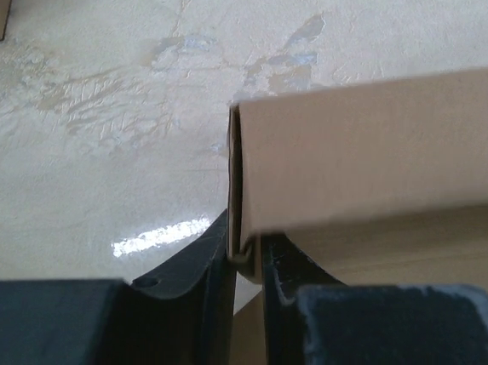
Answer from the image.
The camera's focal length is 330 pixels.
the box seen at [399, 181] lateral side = Right
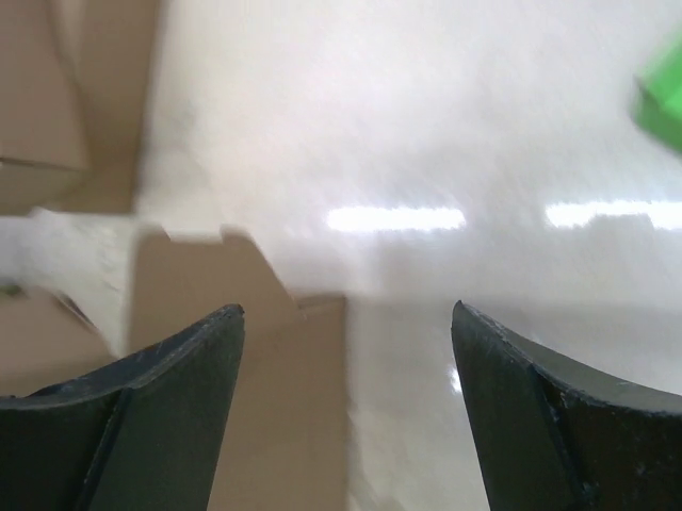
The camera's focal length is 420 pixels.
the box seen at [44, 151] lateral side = Left
